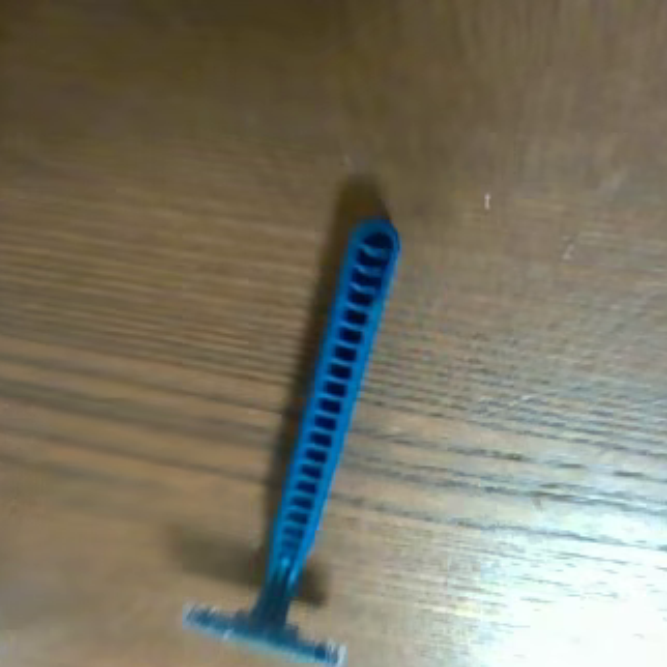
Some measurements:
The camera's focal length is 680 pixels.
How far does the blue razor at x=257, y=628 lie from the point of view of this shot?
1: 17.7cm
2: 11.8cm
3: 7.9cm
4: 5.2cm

1

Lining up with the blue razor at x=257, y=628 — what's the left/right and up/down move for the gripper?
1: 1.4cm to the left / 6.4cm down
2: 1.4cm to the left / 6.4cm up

1

